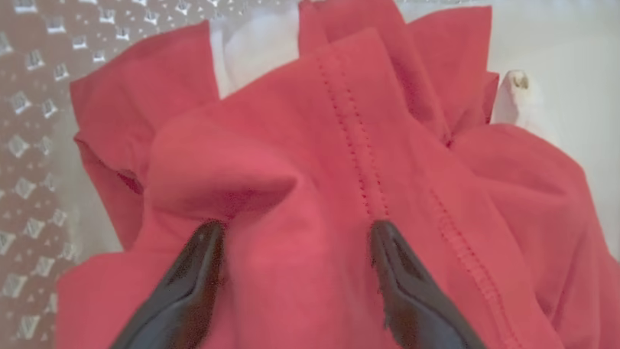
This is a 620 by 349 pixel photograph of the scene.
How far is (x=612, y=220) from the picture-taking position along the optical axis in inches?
10.80

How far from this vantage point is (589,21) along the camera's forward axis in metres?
0.257

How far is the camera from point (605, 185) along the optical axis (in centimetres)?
27.1

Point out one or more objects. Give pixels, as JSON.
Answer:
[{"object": "small white tag", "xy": [520, 86]}]

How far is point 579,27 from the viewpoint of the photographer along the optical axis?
25.7cm
